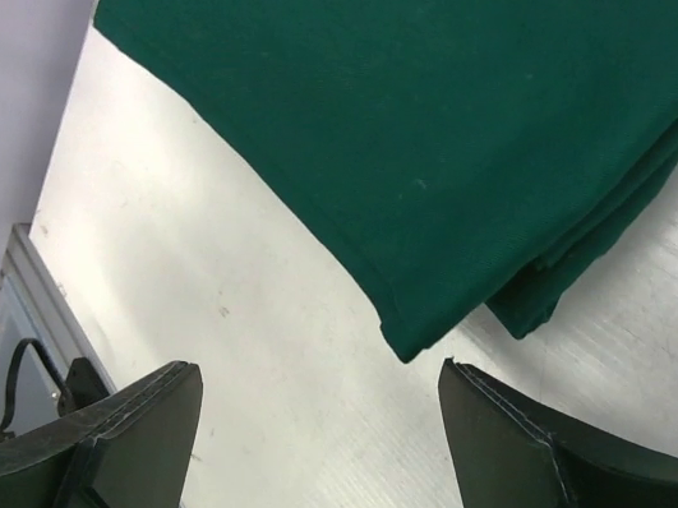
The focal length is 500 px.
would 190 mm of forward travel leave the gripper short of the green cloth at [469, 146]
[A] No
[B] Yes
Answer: [A] No
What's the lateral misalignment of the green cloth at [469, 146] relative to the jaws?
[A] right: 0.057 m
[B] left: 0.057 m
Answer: [A] right: 0.057 m
